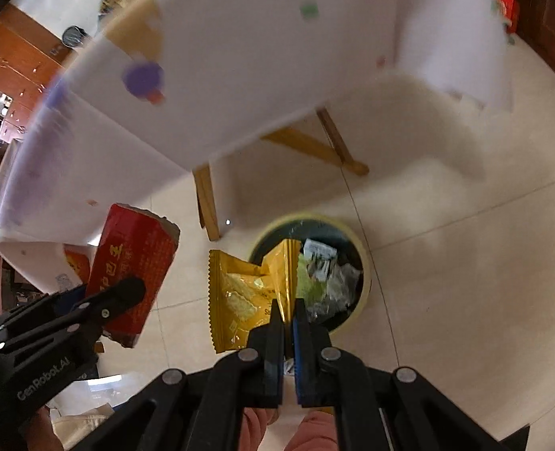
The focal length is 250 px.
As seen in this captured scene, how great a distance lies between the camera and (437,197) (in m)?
0.574

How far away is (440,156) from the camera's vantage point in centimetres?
59.6

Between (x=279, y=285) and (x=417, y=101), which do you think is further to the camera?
(x=417, y=101)

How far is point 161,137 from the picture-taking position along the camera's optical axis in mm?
170

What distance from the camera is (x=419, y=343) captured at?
495mm

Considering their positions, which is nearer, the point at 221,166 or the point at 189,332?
the point at 189,332

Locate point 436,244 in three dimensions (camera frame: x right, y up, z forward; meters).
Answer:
(0.418, -0.045, 0.545)

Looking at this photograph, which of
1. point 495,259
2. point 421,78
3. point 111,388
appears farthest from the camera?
point 111,388

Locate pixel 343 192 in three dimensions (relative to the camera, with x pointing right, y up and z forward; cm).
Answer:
(18.8, 9.7, 68.1)

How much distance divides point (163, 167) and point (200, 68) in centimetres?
10.5

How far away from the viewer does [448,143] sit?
0.595 m

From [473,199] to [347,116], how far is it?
1.568ft

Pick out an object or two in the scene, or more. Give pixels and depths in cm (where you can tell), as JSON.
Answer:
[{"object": "bin", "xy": [359, 258]}, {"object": "yellow snack wrapper", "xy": [245, 294], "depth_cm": 13.4}]

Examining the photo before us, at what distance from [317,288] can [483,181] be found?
0.591 m

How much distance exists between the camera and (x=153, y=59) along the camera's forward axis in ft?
0.356

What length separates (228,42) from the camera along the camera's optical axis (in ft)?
0.376

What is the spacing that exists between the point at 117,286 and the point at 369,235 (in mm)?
601

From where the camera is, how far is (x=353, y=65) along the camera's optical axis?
0.150m
